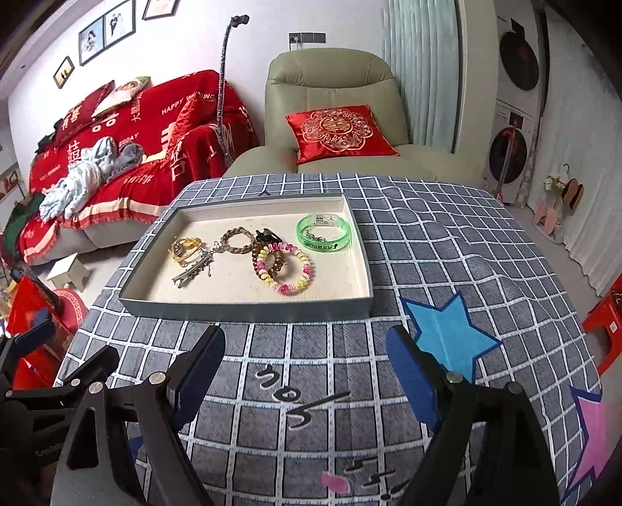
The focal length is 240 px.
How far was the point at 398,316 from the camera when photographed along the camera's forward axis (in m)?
0.232

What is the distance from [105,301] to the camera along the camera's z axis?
25.8 cm

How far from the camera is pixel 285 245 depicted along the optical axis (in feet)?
0.962

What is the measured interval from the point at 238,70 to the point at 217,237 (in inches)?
62.49

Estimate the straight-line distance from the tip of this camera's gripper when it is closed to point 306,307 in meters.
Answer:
0.086

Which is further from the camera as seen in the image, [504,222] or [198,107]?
[198,107]

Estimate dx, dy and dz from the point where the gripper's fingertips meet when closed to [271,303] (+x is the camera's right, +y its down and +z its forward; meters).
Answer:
(-0.030, -0.003, 0.082)

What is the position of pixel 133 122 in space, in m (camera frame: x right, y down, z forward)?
(-1.179, -0.993, 1.108)

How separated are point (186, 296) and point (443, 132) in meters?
1.291

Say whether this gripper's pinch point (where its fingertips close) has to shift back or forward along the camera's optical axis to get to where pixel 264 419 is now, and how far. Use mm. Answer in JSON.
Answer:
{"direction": "forward", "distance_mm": 36}

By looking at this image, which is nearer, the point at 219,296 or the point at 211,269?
the point at 219,296

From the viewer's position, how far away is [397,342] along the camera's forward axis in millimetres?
99

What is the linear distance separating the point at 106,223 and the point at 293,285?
1.282 metres

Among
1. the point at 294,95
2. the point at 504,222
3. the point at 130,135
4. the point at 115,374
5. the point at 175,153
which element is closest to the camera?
the point at 115,374

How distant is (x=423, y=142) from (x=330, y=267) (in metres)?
1.214

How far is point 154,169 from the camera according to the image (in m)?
0.952

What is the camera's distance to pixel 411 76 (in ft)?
3.046

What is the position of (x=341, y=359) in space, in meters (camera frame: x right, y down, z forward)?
(0.034, 0.084, 0.203)

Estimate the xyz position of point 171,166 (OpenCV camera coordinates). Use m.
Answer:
(-0.546, -0.406, 0.810)

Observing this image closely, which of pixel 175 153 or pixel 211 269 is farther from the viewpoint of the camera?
pixel 175 153

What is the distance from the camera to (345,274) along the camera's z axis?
0.278m

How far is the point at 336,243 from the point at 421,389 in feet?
0.794

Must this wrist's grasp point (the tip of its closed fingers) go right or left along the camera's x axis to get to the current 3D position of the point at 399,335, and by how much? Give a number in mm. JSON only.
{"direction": "right", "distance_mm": 41}

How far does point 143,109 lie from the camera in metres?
1.084

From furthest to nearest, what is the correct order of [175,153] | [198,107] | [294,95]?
[294,95] → [198,107] → [175,153]

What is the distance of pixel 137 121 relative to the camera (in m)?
1.114

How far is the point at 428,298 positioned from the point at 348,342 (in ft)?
0.360
